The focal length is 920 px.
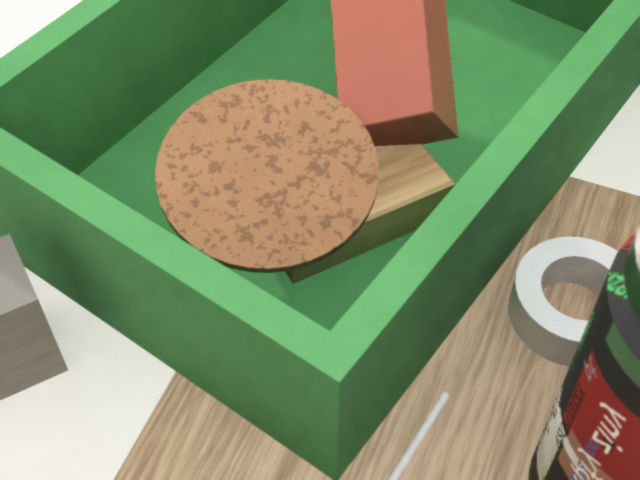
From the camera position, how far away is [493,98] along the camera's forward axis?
0.468 metres

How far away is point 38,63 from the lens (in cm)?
38.0

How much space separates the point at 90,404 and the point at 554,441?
179 mm

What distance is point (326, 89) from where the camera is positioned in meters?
0.472

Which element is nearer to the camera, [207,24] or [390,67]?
[390,67]

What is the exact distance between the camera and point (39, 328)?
347 millimetres

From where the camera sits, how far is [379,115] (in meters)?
0.385

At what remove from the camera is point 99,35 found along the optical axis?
40.2cm

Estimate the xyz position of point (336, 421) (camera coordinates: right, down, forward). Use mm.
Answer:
(5, 60, 307)

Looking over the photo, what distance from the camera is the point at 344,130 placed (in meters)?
0.382

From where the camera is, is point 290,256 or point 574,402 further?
point 290,256

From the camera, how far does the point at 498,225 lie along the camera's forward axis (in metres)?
0.364

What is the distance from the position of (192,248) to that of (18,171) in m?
0.076

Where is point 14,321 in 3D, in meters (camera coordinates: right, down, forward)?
(-0.111, 0.030, 0.337)

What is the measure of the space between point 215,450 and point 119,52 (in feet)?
0.607

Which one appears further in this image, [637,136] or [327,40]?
[327,40]

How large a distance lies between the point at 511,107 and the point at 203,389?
0.699ft
